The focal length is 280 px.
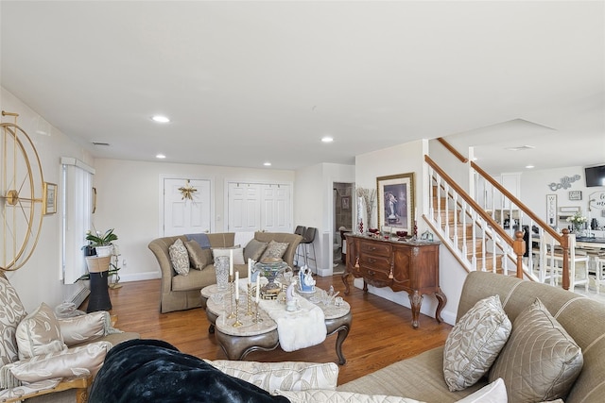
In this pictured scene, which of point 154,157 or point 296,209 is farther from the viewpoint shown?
point 296,209

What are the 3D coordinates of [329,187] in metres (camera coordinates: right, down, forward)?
(0.54, -0.28, 5.57)

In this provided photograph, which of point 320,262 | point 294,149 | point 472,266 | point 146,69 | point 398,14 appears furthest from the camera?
point 320,262

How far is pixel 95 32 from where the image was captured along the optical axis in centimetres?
137

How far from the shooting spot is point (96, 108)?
2.42 meters

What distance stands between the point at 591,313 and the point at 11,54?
3124mm

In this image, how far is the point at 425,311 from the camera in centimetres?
362

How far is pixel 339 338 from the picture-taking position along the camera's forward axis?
2.40 metres

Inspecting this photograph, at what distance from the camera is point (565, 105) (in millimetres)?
2383

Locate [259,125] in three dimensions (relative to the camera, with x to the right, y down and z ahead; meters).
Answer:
(-0.46, -0.81, 2.94)

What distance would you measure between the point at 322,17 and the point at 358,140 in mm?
2466

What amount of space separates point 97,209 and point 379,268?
4.96 m

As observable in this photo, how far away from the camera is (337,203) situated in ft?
24.6

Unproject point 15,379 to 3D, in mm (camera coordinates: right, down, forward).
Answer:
(-1419, 884, 1375)

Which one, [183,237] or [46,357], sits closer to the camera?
[46,357]

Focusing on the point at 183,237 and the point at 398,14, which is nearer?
the point at 398,14

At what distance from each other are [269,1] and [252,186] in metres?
5.27

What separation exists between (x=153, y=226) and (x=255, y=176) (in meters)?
2.30

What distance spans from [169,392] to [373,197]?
4021mm

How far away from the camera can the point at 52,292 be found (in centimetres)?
291

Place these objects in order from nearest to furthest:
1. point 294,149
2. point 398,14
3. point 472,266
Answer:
point 398,14 → point 472,266 → point 294,149

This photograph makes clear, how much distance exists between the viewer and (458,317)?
1.74 m

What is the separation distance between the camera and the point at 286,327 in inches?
80.1
